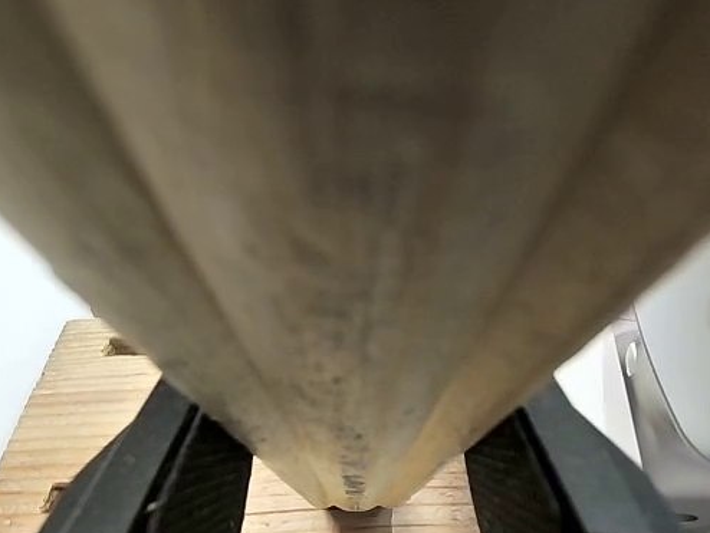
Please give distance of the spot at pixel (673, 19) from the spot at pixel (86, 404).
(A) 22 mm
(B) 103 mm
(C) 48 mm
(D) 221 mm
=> D
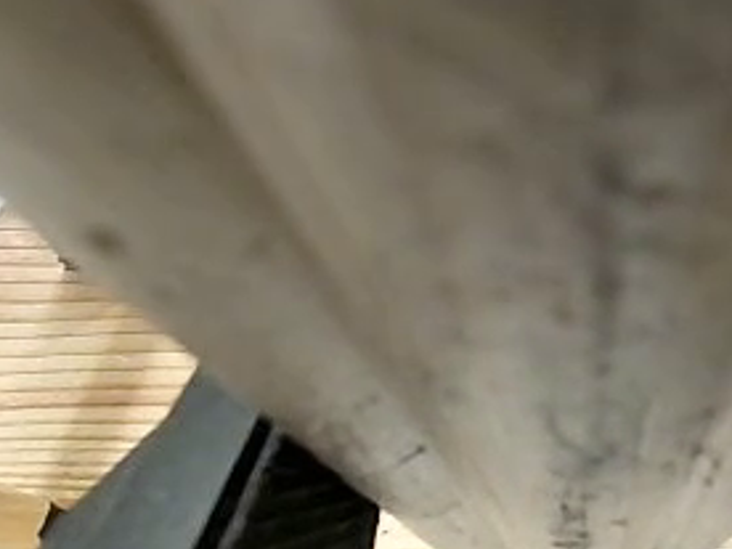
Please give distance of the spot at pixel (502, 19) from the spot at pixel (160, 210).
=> 23 mm
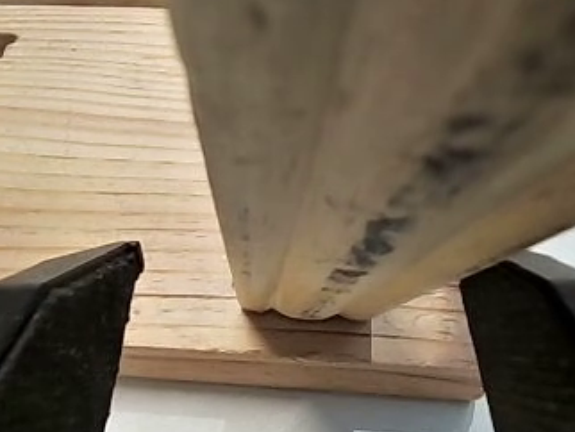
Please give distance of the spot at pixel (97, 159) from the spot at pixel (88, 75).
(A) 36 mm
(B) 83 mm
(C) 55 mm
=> A
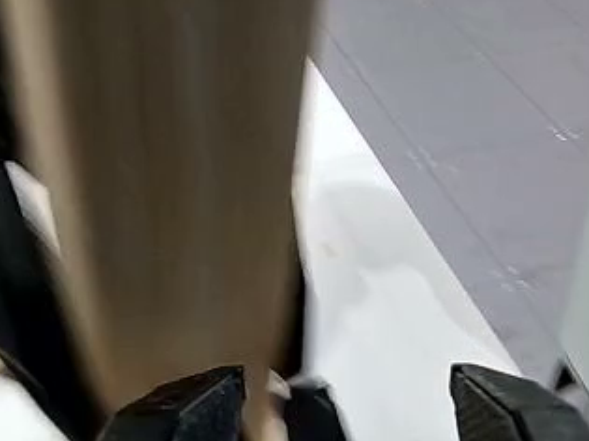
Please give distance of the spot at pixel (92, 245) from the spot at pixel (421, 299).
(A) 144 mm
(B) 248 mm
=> B
